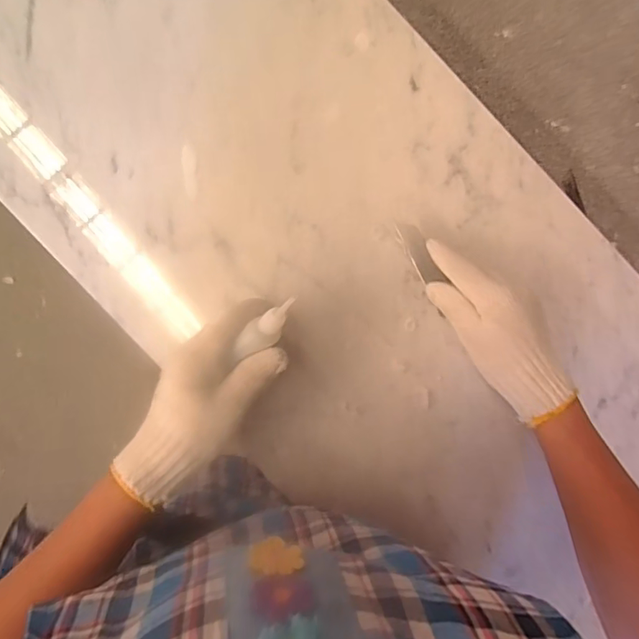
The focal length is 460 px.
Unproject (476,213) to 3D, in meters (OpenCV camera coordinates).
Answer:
(0.157, -0.108, 0.452)

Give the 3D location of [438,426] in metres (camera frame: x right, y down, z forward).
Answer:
(0.111, 0.095, 0.445)

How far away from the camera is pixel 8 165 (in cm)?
39.2

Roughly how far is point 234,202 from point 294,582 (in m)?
0.301

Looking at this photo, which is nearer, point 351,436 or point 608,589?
point 608,589

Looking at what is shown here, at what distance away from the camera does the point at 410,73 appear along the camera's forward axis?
0.430 metres

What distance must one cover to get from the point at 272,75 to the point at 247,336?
9.67 inches

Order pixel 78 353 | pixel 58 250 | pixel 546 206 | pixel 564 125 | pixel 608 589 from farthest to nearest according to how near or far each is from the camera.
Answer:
pixel 78 353
pixel 564 125
pixel 546 206
pixel 58 250
pixel 608 589

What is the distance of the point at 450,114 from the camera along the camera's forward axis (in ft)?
1.439

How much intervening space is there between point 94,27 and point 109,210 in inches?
6.56

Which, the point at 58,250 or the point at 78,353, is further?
the point at 78,353

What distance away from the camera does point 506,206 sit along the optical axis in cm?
45.3

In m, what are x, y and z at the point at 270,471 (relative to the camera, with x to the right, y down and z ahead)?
(-0.043, 0.131, 0.434)

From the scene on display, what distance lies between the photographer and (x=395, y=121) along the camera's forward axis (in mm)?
431

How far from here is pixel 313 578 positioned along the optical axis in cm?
22.3

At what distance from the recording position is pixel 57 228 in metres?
0.400

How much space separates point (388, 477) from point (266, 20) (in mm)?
437

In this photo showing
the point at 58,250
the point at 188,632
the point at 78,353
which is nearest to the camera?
the point at 188,632

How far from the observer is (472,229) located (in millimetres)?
452

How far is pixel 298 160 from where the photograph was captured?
42.0 centimetres

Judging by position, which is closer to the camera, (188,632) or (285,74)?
(188,632)

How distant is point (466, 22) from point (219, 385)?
0.494 meters

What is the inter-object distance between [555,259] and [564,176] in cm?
13.7
